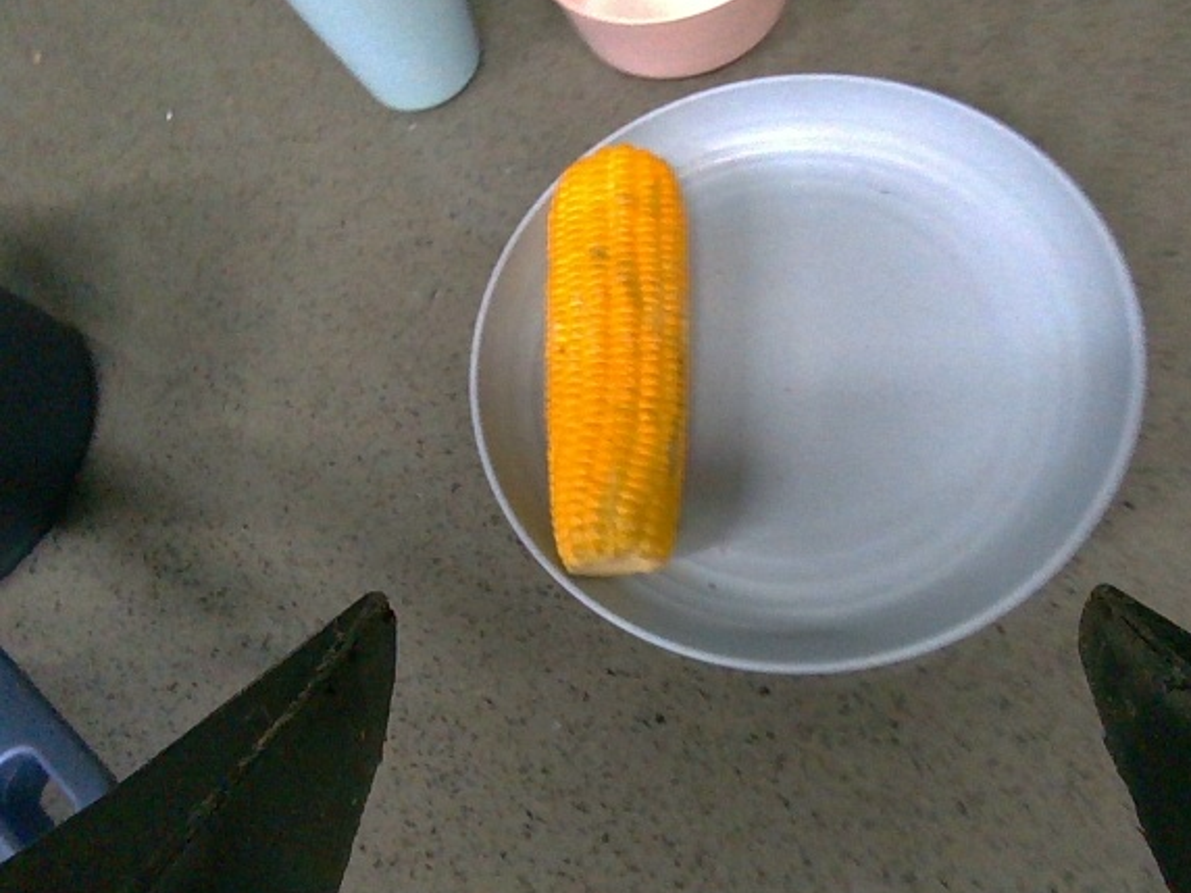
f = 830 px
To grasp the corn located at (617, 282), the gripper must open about 4.6 cm.
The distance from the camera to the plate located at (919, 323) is 29.9 cm.
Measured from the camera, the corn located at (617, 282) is 27.6 cm away.
